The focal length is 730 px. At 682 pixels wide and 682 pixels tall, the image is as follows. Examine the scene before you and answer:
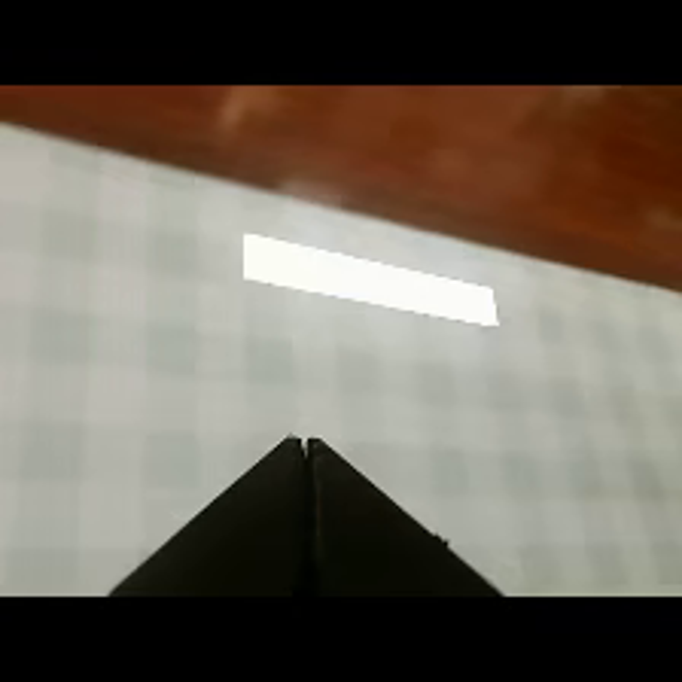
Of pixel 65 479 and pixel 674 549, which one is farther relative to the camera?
pixel 674 549

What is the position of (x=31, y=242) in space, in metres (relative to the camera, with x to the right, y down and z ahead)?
(-0.198, -0.077, 0.507)

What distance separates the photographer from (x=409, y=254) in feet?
2.186

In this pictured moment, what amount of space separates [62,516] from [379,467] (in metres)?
0.236

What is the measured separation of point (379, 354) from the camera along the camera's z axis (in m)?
0.606

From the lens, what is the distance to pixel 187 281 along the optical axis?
0.544 m

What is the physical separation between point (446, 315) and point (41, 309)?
346 millimetres

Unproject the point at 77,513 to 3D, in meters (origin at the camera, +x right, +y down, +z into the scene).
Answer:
(-0.148, 0.099, 0.451)

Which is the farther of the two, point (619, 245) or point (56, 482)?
point (619, 245)

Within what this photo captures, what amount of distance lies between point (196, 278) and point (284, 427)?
0.426 feet

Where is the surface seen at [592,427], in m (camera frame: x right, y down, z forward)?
(0.260, 0.071, 0.692)

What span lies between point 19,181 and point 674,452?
0.646m

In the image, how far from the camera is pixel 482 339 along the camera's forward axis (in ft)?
2.198

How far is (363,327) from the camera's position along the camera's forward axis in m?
0.609

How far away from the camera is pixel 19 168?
52.7 cm

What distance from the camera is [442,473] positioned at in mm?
590

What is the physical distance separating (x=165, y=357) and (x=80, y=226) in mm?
115

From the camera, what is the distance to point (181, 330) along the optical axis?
52.8cm

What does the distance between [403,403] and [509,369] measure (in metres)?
0.131

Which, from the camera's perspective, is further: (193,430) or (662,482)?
(662,482)

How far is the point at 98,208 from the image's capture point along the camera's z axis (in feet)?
1.778
